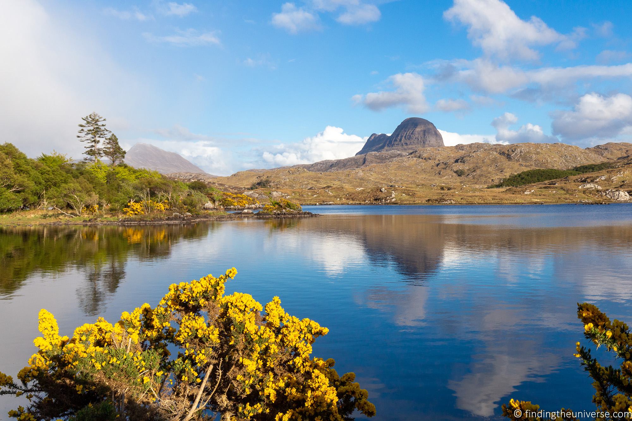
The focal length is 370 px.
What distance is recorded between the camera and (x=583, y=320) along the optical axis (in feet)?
23.4

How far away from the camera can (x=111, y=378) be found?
8.42 metres

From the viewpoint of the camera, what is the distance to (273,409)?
9727mm

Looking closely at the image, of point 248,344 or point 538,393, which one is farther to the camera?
point 538,393

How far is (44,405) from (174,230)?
215 feet

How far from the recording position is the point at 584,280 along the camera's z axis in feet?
89.8

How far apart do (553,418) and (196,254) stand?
127 ft

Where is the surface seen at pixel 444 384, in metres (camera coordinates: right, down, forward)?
(4.57, 6.19, 13.01)

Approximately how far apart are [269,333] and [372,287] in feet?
56.4

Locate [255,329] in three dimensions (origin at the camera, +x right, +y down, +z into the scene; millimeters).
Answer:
(-1693, 3349, 10281)

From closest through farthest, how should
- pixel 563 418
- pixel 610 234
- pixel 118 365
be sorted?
1. pixel 563 418
2. pixel 118 365
3. pixel 610 234

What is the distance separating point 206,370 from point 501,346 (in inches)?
495

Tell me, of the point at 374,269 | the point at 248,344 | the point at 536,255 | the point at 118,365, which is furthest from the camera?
the point at 536,255

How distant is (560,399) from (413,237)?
45.7 meters

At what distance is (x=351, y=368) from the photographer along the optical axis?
14141 mm

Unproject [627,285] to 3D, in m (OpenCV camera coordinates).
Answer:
(21.92, 5.27, 25.72)

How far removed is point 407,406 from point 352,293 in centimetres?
1324

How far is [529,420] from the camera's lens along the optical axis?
6078mm

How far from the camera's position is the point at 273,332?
10602mm

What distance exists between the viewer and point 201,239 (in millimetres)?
56469

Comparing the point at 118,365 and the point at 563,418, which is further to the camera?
the point at 118,365

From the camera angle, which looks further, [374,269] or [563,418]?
[374,269]

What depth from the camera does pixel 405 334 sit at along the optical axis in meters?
17.5
